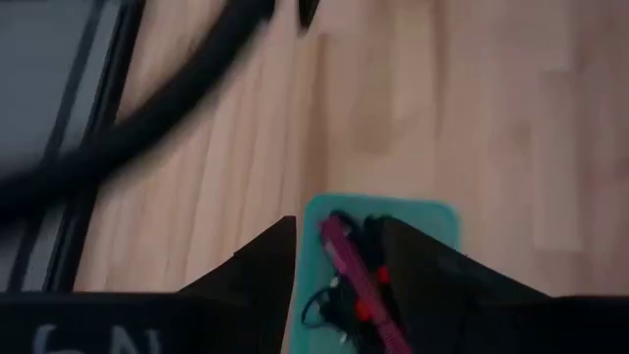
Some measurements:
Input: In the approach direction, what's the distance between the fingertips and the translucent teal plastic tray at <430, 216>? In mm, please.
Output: 185 mm
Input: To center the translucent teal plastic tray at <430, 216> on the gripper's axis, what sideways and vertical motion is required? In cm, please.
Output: 10.1 cm right, 8.4 cm down
